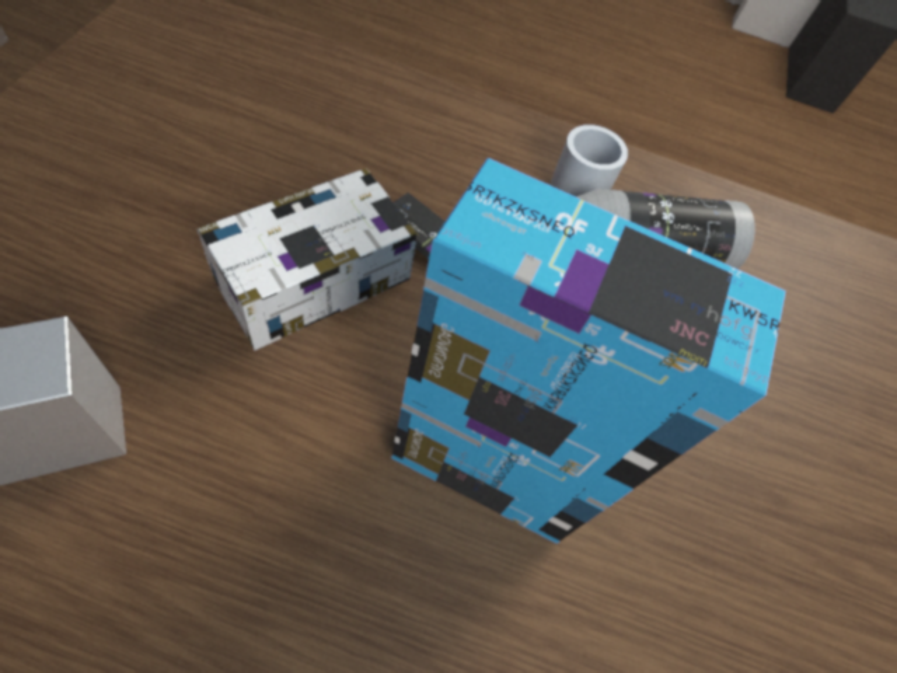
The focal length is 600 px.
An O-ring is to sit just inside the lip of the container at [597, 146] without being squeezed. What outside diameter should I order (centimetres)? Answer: 4 centimeters
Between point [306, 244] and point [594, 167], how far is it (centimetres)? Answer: 22 centimeters
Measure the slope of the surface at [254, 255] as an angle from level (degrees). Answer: 0 degrees
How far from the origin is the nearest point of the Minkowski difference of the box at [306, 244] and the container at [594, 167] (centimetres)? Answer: 15 centimeters
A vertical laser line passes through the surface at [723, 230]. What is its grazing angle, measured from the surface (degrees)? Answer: 57 degrees
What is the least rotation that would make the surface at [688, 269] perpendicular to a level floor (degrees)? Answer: 90 degrees
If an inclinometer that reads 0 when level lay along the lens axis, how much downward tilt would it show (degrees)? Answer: 58 degrees
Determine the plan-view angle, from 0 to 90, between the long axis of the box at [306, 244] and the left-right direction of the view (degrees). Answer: 34 degrees
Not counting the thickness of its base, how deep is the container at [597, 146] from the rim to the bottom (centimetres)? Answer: 5 centimeters
